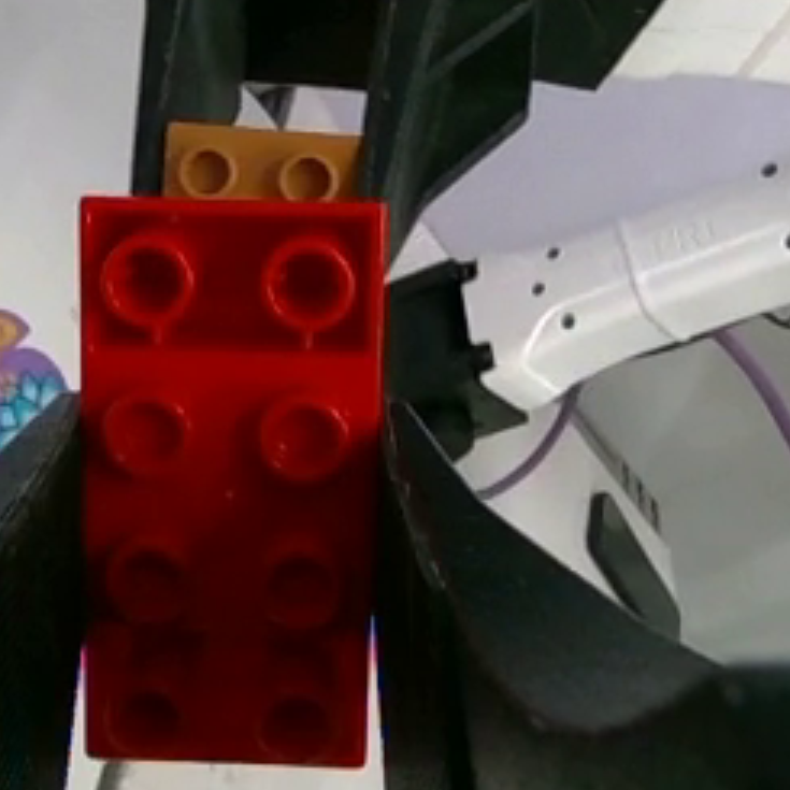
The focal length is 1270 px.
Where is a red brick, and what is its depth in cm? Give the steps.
Position in the image: (230, 469)
Opposite edges: (233, 201), (233, 762)
Size in the image = 762 - 201 = 561 px
Actual size ~ 6.1 cm
Distance from the camera = focal length * actual size / size in the image = 1270 * 6.1 / 561 = 13.8 cm
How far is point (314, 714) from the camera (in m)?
0.136
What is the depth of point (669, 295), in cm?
55.2
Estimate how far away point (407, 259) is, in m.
0.898
